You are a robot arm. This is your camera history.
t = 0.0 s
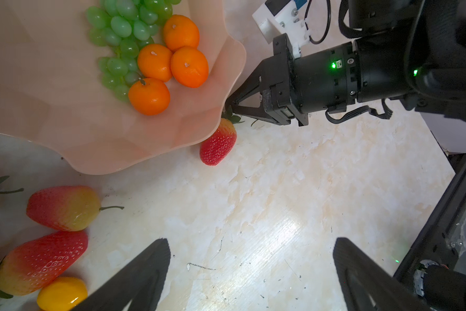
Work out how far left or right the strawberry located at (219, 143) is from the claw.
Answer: 1.4 inches to the left
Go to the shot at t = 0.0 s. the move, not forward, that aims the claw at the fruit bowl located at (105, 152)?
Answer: 5.1 inches to the left, 0.6 inches up
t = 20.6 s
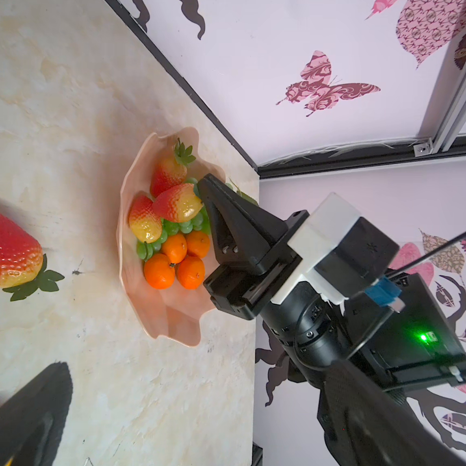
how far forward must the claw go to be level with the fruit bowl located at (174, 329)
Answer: 7.1 inches
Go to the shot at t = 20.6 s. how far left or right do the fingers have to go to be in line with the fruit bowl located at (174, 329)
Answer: 0.9 inches to the left
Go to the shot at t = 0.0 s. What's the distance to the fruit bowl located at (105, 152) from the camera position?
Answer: 6.2 inches
